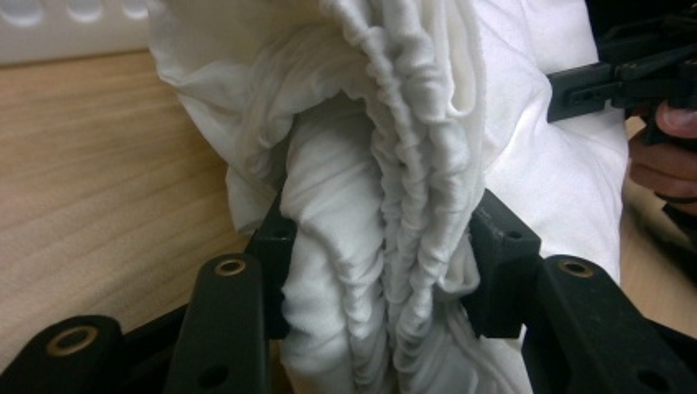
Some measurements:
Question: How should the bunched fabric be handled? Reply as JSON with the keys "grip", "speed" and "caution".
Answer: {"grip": "pinch the folds firmly between the jaws", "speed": "slow", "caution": "avoid snagging or overstretching the gathered edge"}

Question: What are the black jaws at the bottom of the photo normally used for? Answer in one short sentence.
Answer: They are used to grip and hold objects.

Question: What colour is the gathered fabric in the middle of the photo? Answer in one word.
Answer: White

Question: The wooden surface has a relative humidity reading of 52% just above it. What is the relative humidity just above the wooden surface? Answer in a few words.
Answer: 52% relative humidity

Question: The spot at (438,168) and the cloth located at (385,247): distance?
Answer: roughly 2.3 centimeters

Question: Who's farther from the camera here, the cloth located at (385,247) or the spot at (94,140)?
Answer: Looks like the spot at (94,140).

